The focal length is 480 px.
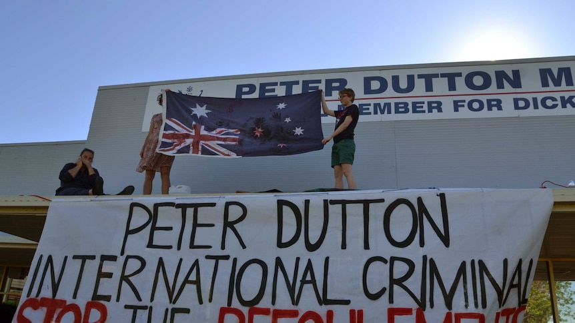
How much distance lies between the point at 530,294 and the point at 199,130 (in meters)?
4.89

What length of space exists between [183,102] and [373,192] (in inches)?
129

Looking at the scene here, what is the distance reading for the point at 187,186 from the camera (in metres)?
7.19

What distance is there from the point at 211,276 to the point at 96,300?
1191 millimetres

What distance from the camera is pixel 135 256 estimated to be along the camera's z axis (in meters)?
4.89

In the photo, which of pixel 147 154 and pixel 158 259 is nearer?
pixel 158 259

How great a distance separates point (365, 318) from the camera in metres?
4.23

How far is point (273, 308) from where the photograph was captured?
4414mm

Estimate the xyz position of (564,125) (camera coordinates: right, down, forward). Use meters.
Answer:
(4.00, -0.52, 6.94)

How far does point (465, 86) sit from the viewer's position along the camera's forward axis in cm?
739

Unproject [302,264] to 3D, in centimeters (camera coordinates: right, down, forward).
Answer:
(14, 97, 453)

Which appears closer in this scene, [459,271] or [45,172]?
[459,271]

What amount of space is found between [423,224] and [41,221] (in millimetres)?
4774

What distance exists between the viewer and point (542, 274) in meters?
6.58

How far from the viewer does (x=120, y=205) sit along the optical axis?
205 inches

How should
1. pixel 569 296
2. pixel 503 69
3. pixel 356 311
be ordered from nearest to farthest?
pixel 356 311 < pixel 569 296 < pixel 503 69

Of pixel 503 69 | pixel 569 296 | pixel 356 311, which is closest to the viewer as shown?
pixel 356 311

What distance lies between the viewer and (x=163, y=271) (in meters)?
4.76

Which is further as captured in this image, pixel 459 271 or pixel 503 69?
pixel 503 69

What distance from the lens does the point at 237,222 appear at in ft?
16.0

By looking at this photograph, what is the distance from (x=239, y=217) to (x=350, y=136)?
202 cm

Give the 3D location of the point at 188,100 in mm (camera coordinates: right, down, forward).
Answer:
(-1399, -867, 6781)

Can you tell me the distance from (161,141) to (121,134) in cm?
200
